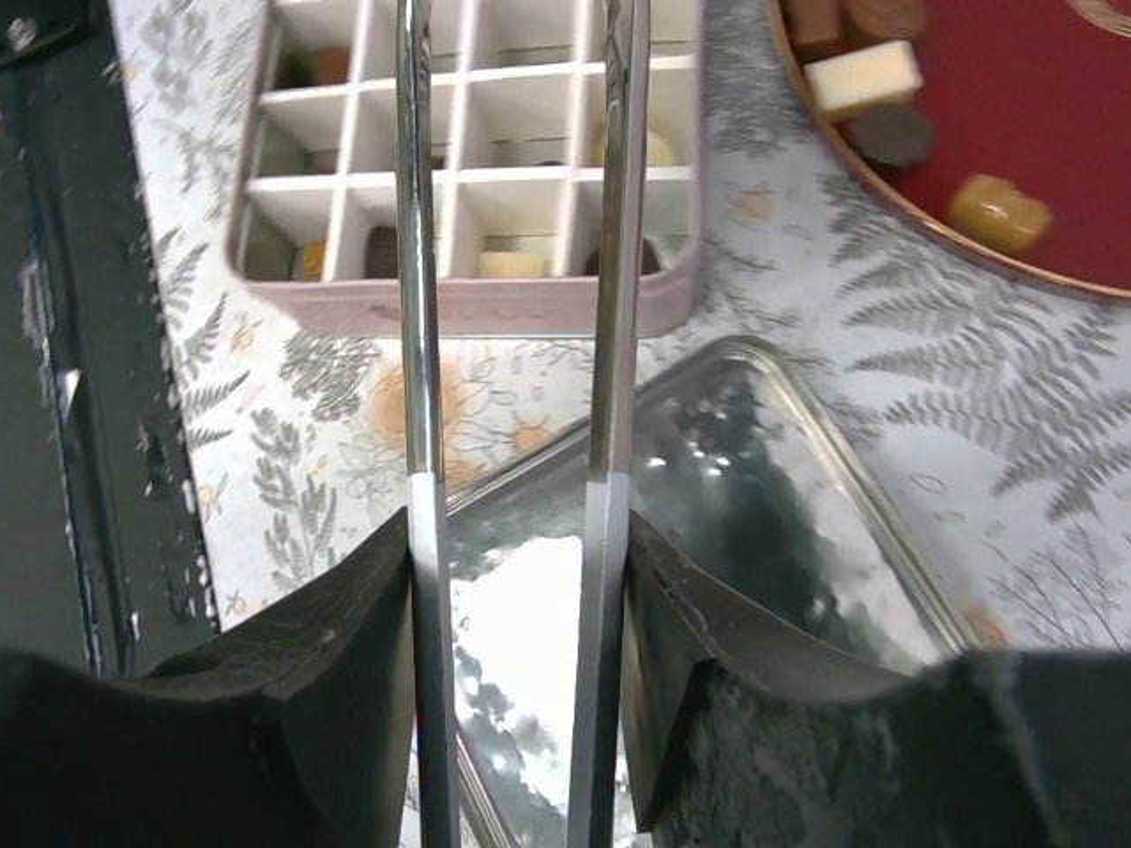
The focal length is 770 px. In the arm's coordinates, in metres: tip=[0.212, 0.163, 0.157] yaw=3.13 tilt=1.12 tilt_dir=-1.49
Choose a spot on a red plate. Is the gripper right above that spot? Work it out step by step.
Red plate: at (1091, 98)
Going straight down, the gripper lands at: (604, 570)
Gap right in the image ≈ 0.192 m
Gap up in the image ≈ 0.172 m
Image right, in the arm's axes = (cos(yaw), sin(yaw)) = (cos(3.13), sin(3.13)) = (-1.000, 0.012)
Image up, in the arm's axes = (-sin(yaw), cos(yaw)) = (-0.012, -1.000)
Move = gap right · image right + gap up · image up = 0.192 · (-1.000, 0.012) + 0.172 · (-0.012, -1.000) = (-0.194, -0.170) m
Target = tip + move = (0.212, 0.163) + (-0.194, -0.170) = (0.018, -0.007) m
Length of the move = √((-0.194)² + (-0.170)²) = 0.258 m
Lined up (within 0.02 m)? 0.258 ≥ 0.02, so no
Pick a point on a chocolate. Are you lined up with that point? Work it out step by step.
Chocolate: at (888, 131)
Going straight down, the gripper lands at: (604, 570)
Gap right in the image ≈ 0.114 m
Gap up in the image ≈ 0.158 m
Image right, in the arm's axes = (cos(yaw), sin(yaw)) = (cos(3.13), sin(3.13)) = (-1.000, 0.012)
Image up, in the arm's axes = (-sin(yaw), cos(yaw)) = (-0.012, -1.000)
Move = gap right · image right + gap up · image up = 0.114 · (-1.000, 0.012) + 0.158 · (-0.012, -1.000) = (-0.116, -0.157) m
Target = tip + move = (0.212, 0.163) + (-0.116, -0.157) = (0.096, 0.006) m
Length of the move = √((-0.116)² + (-0.157)²) = 0.195 m
Lined up (within 0.02 m)? 0.195 ≥ 0.02, so no
